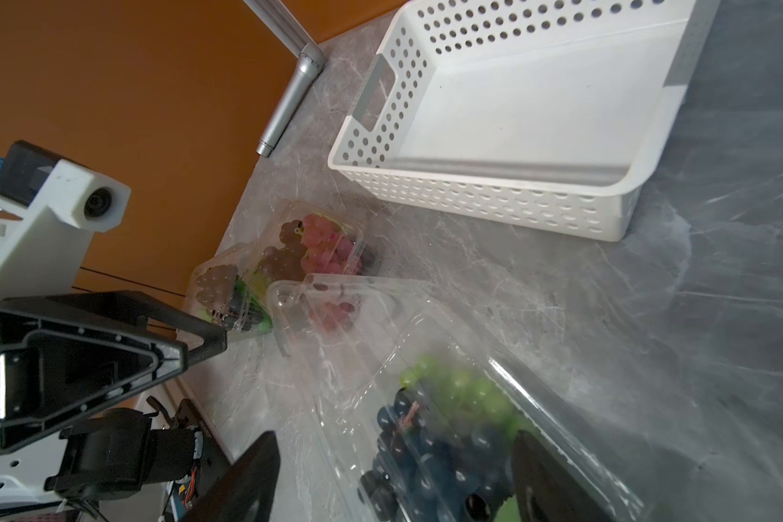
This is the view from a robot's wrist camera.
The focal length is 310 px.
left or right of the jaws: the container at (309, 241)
left

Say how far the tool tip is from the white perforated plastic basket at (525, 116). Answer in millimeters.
327 mm

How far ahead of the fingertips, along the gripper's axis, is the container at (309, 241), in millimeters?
266 mm

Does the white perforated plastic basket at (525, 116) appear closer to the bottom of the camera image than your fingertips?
no

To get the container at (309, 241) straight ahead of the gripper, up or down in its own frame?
down

